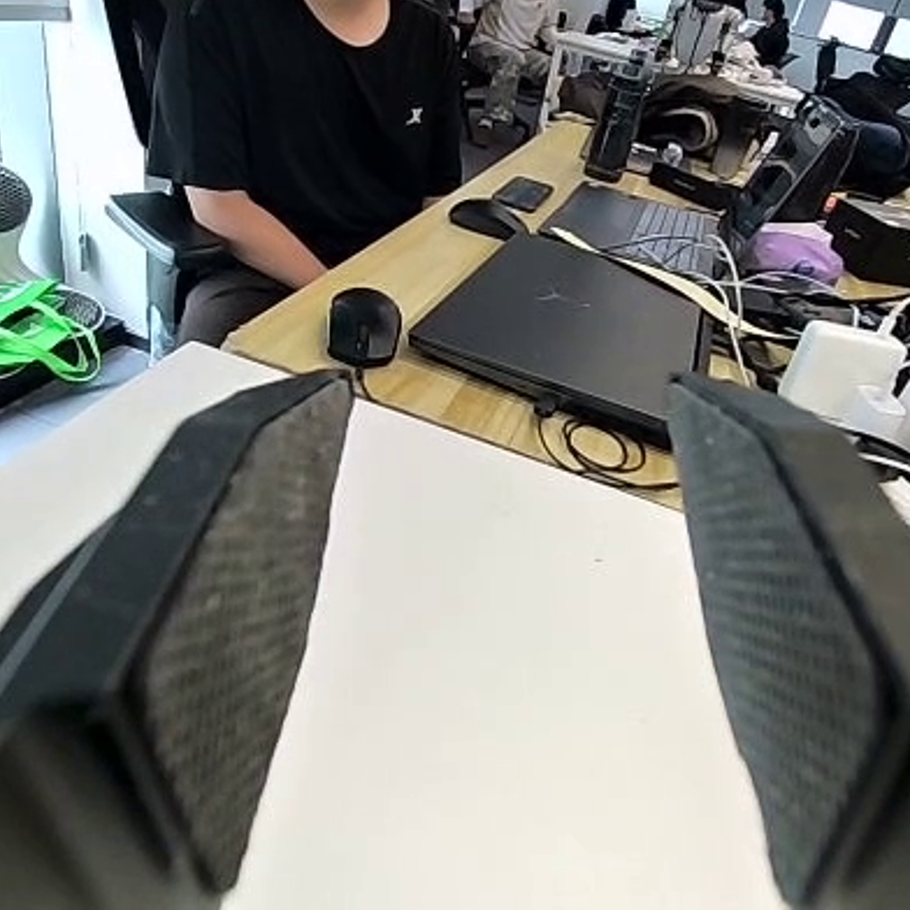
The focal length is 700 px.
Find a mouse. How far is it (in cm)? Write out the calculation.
Position in the image: (363, 328)
Edge pixels: (328, 328), (400, 328)
Size in pixels = 400 - 328 = 72 px
Real size ≈ 5.7 cm
Depth = focal length · real size / size in pixels = 700 · 5.7 / 72 = 55.4 cm
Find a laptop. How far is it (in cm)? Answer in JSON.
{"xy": [574, 333], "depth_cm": 66.1}
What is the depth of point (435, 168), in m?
1.16
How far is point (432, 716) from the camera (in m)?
0.32
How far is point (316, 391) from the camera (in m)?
0.09
